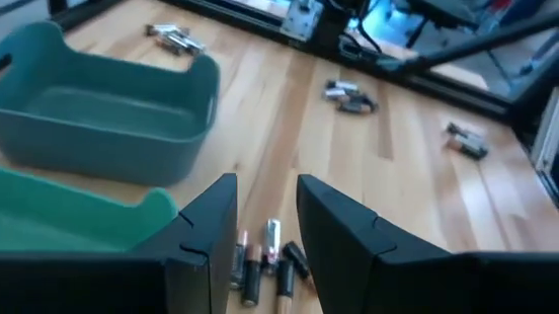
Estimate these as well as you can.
[request] If you covered the half of the photo that doesn't show the teal bin at [81, 112], which half would stay visible, right or left?
A. left
B. right
[reply] A. left
[request] From the middle of the image, which direction, right or left, should a sideways sweep go so that it meets the teal bin at [81, 112] on its way to the border?
A. right
B. left
[reply] B. left
